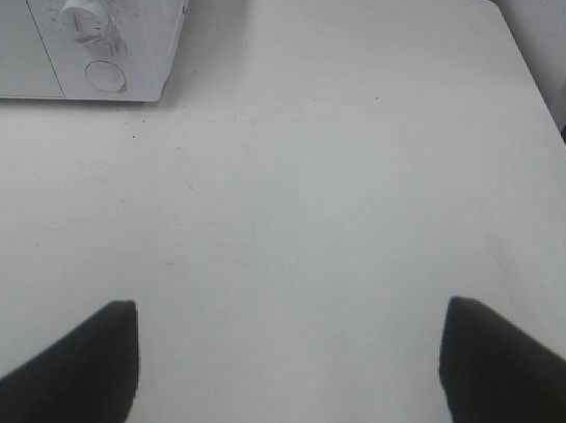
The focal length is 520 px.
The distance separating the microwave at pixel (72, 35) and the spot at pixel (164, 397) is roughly 303mm.
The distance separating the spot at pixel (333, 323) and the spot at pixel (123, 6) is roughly 312mm.
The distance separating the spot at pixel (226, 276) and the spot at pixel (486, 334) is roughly 317mm.
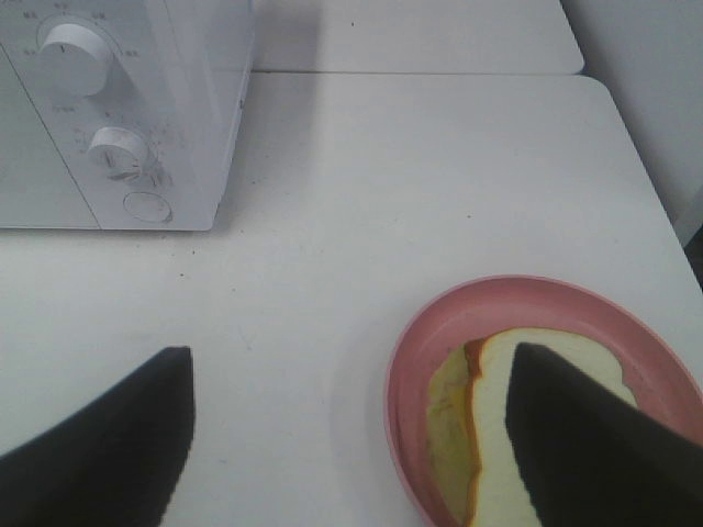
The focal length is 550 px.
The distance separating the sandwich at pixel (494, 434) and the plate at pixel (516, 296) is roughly 129mm.
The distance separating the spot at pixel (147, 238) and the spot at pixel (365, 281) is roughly 191mm.
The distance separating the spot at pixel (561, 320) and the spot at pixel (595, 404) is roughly 352mm.
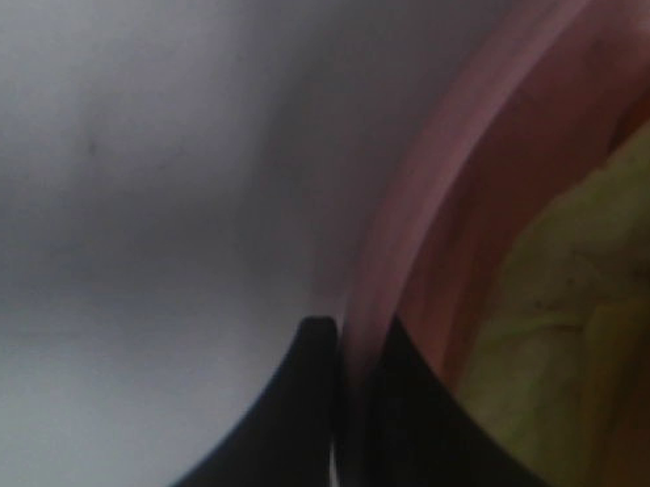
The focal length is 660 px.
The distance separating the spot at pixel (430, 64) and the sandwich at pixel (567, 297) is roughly 53mm.
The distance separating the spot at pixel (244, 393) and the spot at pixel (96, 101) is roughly 70mm.
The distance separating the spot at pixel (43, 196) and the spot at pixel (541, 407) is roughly 101mm.
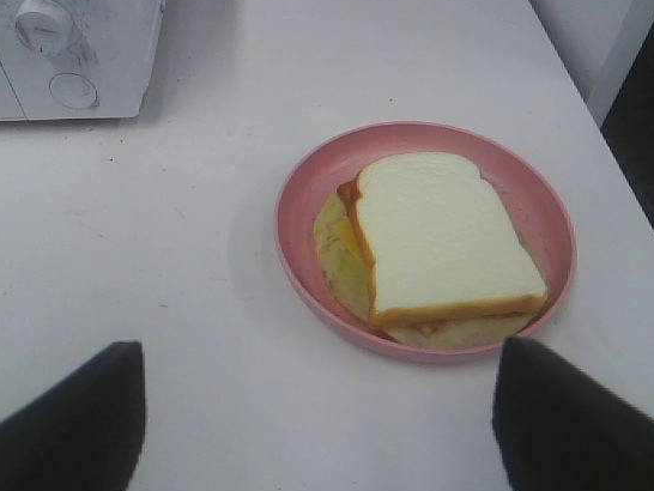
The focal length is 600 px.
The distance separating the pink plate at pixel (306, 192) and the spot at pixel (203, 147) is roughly 114mm.
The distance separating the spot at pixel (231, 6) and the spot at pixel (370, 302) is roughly 431mm.
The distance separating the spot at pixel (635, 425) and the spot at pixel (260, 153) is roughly 444mm.
